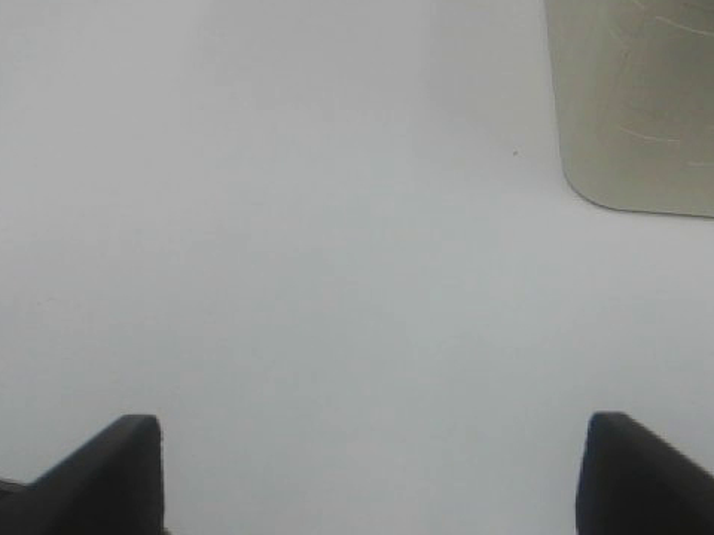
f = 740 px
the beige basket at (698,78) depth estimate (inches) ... 12.8
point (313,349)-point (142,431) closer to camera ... point (142,431)
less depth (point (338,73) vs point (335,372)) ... point (335,372)
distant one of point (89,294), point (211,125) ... point (211,125)
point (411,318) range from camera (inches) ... 14.8
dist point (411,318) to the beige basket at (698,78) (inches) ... 6.7
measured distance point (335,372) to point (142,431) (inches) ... 9.9
